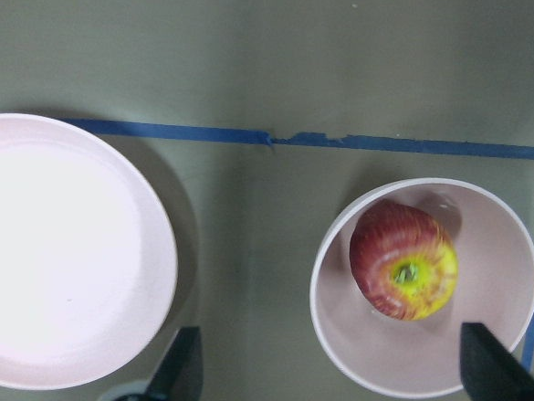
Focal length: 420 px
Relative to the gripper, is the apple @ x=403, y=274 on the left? no
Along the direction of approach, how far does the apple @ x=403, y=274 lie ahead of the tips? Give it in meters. Roughly 0.113 meters ahead of the tips.
